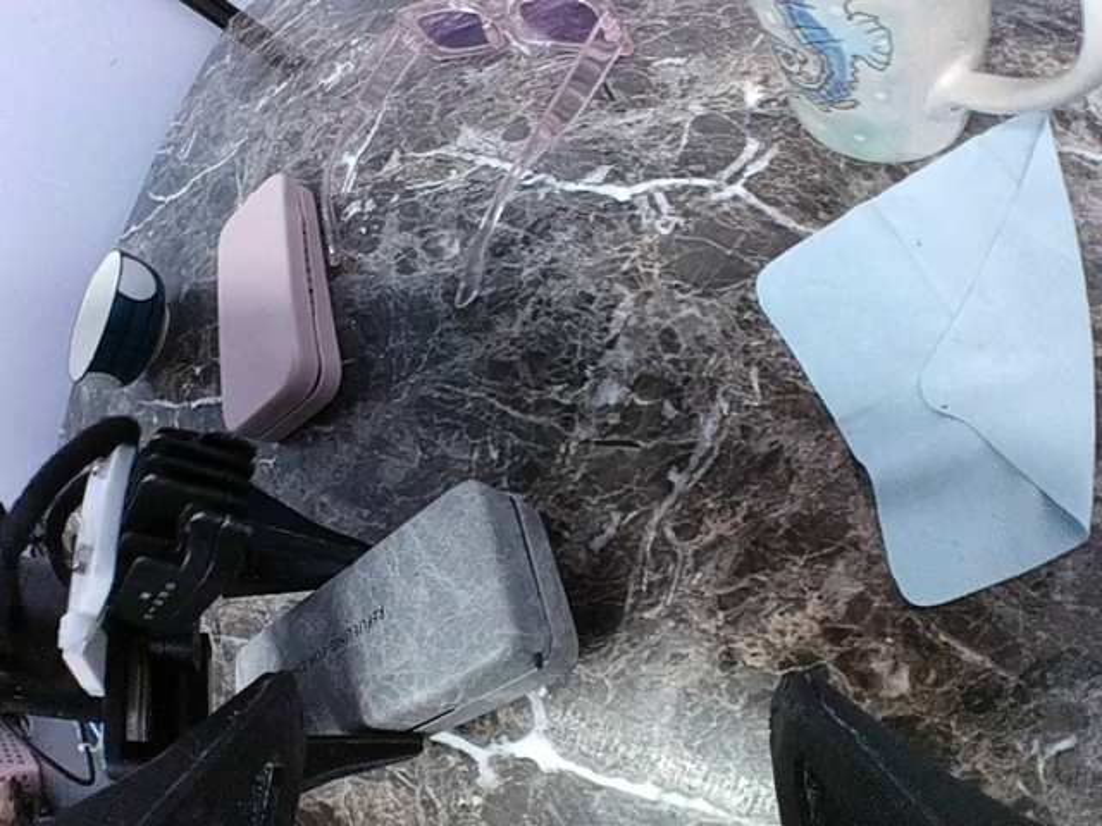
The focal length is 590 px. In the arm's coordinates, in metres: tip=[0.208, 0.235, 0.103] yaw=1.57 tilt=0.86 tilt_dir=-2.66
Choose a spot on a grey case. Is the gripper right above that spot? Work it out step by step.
Grey case: at (450, 623)
Spot straight below the gripper: (682, 651)
Gap right in the image ≈ -0.057 m
Gap up in the image ≈ 0.011 m
Image right, in the arm's axes = (cos(yaw), sin(yaw)) = (cos(1.57), sin(1.57)) = (0.001, 1.000)
Image up, in the arm's axes = (-sin(yaw), cos(yaw)) = (-1.000, 0.001)
Move = gap right × image right + gap up × image up = -0.057 × (0.001, 1.000) + 0.011 × (-1.000, 0.001) = (-0.011, -0.057) m
New position = tip + move = (0.208, 0.235) + (-0.011, -0.057) = (0.197, 0.178) m
Length of the move = √((-0.011)² + (-0.057)²) = 0.058 m
Lined up (within 0.02 m)? 0.058 ≥ 0.02, so no
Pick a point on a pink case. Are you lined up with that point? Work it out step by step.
Pink case: at (278, 334)
Spot straight below the gripper: (682, 651)
Gap right in the image ≈ -0.182 m
Gap up in the image ≈ 0.139 m
Image right, in the arm's axes = (cos(yaw), sin(yaw)) = (cos(1.57), sin(1.57)) = (0.001, 1.000)
Image up, in the arm's axes = (-sin(yaw), cos(yaw)) = (-1.000, 0.001)
Move = gap right × image right + gap up × image up = -0.182 × (0.001, 1.000) + 0.139 × (-1.000, 0.001) = (-0.139, -0.182) m
New position = tip + move = (0.208, 0.235) + (-0.139, -0.182) = (0.069, 0.053) m
Length of the move = √((-0.139)² + (-0.182)²) = 0.229 m
Lined up (within 0.02 m)? 0.229 ≥ 0.02, so no
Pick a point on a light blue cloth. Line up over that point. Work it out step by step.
Light blue cloth: at (932, 314)
Spot straight below the gripper: (682, 651)
Gap right in the image ≈ 0.093 m
Gap up in the image ≈ 0.097 m
Image right, in the arm's axes = (cos(yaw), sin(yaw)) = (cos(1.57), sin(1.57)) = (0.001, 1.000)
Image up, in the arm's axes = (-sin(yaw), cos(yaw)) = (-1.000, 0.001)
Move = gap right × image right + gap up × image up = 0.093 × (0.001, 1.000) + 0.097 × (-1.000, 0.001) = (-0.097, 0.093) m
New position = tip + move = (0.208, 0.235) + (-0.097, 0.093) = (0.111, 0.328) m
Length of the move = √((-0.097)² + 0.093²) = 0.134 m
Lined up to begin with (within 0.02 m)? 0.134 ≥ 0.02, so no
